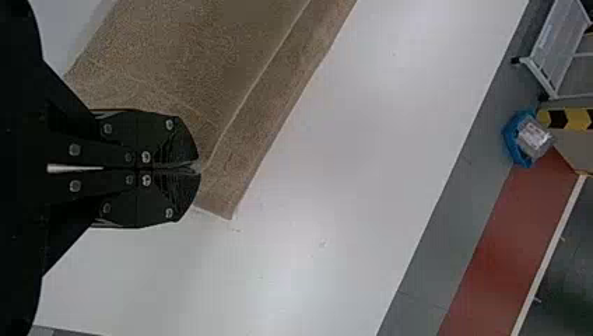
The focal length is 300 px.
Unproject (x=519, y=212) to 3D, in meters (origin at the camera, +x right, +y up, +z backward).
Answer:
(1.494, -0.310, -2.058)

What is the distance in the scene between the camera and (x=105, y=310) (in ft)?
0.91

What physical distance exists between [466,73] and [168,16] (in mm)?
401

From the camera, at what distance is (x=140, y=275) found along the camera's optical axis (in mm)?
287

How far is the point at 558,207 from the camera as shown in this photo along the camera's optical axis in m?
2.30

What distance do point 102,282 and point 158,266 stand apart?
47 millimetres

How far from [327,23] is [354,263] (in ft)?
0.97

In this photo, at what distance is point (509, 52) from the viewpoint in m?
1.76

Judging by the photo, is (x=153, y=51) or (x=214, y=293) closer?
(x=153, y=51)

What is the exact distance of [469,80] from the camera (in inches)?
17.60

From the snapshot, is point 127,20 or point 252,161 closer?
point 127,20

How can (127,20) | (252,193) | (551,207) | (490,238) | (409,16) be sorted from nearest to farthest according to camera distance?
(127,20), (252,193), (409,16), (490,238), (551,207)

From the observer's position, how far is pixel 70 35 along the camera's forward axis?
0.785 ft

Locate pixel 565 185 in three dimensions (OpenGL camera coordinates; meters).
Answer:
(2.024, -0.144, -2.301)

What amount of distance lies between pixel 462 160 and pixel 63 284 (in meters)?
1.83

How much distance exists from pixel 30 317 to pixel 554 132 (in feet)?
8.35

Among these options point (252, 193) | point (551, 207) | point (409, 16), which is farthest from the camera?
point (551, 207)

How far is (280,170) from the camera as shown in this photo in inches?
13.21

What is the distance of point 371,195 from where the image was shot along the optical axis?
0.40m

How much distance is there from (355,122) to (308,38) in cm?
11.2

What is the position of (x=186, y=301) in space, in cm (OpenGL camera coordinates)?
(-11.8, -13.9, -31.0)

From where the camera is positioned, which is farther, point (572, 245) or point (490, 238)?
point (572, 245)

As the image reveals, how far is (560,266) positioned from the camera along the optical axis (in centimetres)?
245.2
